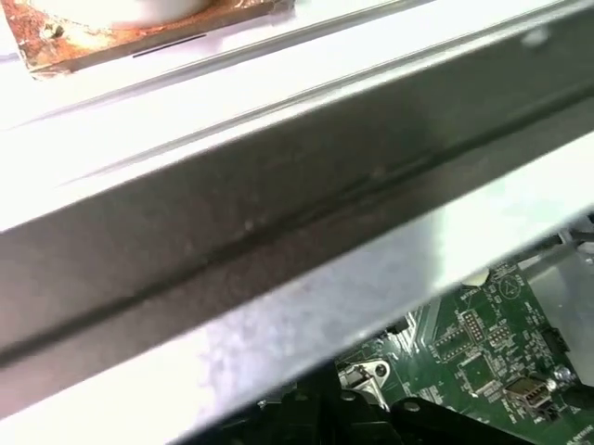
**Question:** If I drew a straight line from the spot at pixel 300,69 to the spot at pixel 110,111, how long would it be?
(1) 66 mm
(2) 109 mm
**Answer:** (2)

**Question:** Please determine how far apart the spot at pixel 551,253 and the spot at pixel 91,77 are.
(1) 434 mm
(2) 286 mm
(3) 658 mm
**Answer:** (2)

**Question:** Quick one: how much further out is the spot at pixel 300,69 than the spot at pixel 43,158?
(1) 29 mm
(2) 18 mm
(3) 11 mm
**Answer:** (1)

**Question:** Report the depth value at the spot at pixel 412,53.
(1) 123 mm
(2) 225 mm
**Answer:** (2)

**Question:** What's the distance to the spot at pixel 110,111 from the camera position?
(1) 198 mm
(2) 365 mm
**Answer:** (1)

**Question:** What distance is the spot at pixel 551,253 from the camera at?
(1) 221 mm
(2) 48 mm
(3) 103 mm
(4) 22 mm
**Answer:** (1)

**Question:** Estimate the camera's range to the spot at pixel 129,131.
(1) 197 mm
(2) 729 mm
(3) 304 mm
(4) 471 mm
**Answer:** (1)

